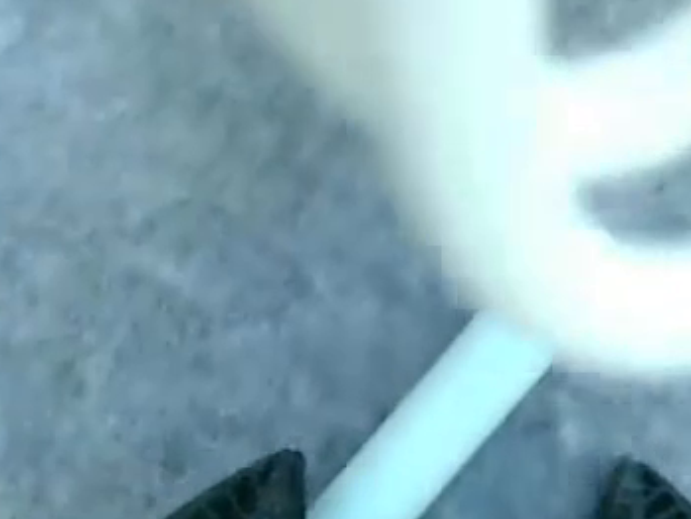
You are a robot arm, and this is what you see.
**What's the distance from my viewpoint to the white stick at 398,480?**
Seen from the camera, the white stick at 398,480 lies at a depth of 11.9 centimeters.

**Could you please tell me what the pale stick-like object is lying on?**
A mottled grey surface

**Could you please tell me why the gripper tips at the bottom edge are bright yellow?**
They aren't yellow; they're dark.

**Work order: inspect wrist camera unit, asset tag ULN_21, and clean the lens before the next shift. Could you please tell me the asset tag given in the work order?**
The asset tag in the work order is ULN_21.

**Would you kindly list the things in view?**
A pale stick-like object, a blurry white shape with openings, two dark gripper tips and a mottled grey surface are in view.

